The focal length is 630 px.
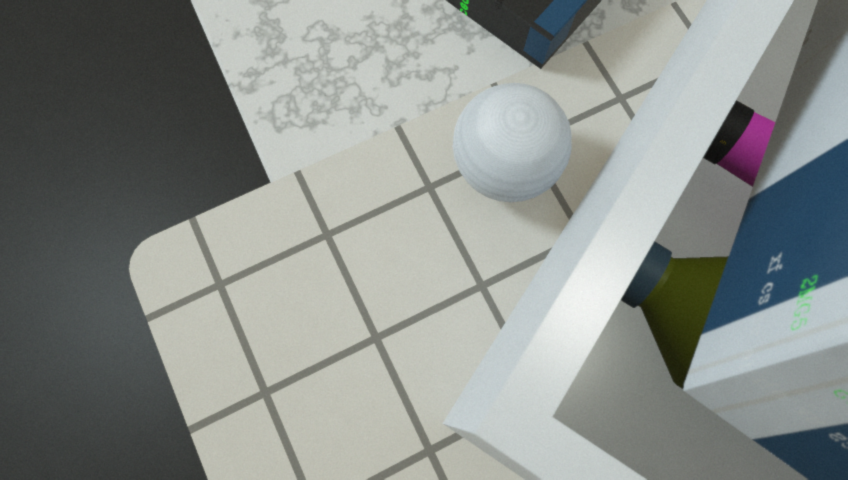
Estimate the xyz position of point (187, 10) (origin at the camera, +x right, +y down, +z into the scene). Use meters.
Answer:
(-0.504, -0.489, 1.348)

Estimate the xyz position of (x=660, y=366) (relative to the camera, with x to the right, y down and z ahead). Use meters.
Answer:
(0.113, 0.061, 0.303)

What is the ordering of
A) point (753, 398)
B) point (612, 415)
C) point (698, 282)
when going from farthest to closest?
point (612, 415), point (698, 282), point (753, 398)

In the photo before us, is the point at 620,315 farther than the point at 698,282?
Yes

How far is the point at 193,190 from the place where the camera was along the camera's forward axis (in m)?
1.239

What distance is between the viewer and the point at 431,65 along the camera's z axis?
0.349 metres

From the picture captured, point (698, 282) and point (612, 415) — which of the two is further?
point (612, 415)

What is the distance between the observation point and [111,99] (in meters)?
1.290

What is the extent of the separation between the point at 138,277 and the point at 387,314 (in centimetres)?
12.5

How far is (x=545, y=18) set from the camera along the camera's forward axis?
0.324 meters

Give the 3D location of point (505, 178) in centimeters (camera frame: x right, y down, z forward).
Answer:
(3.7, -2.8, 28.5)

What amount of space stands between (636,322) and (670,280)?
1.91 inches

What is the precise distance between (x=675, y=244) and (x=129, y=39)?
1323 mm

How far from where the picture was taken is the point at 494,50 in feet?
1.156

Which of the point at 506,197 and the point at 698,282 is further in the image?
the point at 506,197

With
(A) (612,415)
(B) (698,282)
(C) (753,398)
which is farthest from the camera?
(A) (612,415)

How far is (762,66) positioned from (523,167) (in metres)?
0.168

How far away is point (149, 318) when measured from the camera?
0.309 m

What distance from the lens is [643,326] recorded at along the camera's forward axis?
1.010 ft

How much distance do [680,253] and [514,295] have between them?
87 millimetres

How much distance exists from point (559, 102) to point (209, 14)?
0.202 meters

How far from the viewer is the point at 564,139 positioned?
0.941 feet

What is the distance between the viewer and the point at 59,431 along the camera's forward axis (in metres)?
1.116
